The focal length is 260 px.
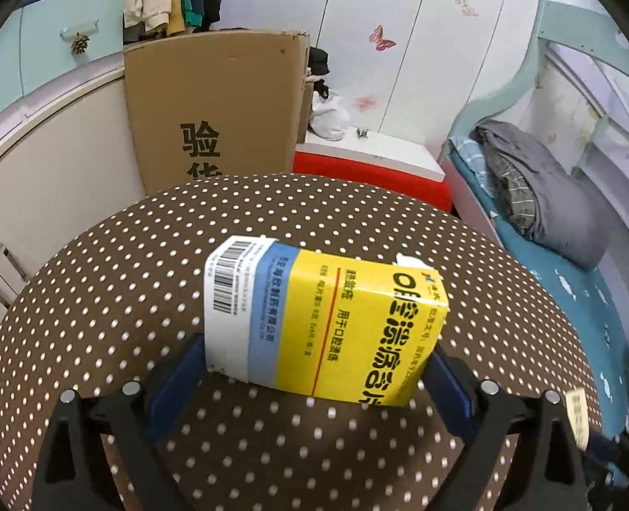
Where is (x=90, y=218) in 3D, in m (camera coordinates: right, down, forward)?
(-0.542, -0.096, 0.444)

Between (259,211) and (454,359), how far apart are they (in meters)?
0.156

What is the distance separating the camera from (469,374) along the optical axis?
0.247 ft

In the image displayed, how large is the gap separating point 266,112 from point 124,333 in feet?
1.772

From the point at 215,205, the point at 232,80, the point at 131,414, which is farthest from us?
the point at 232,80

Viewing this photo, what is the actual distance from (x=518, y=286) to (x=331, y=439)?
211 mm

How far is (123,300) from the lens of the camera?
4.68 inches

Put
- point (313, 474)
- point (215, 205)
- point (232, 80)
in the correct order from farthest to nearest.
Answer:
point (232, 80), point (215, 205), point (313, 474)

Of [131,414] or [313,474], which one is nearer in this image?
[131,414]

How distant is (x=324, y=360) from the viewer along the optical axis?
9.8cm

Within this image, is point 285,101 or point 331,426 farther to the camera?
point 285,101

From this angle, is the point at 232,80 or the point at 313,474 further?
the point at 232,80

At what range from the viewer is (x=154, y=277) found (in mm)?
133

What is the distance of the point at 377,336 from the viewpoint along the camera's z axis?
9.4cm

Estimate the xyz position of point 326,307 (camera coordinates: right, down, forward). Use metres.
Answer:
(0.004, 0.019, 0.092)

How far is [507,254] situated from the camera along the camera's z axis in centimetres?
21.1

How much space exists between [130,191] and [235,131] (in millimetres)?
371

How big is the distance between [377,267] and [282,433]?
8.5cm

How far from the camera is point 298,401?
10.6cm

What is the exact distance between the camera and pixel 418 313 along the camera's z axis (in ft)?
0.295

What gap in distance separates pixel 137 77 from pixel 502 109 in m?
1.563

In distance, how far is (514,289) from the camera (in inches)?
7.09

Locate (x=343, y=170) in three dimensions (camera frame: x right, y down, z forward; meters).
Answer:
(0.118, -0.341, 0.993)
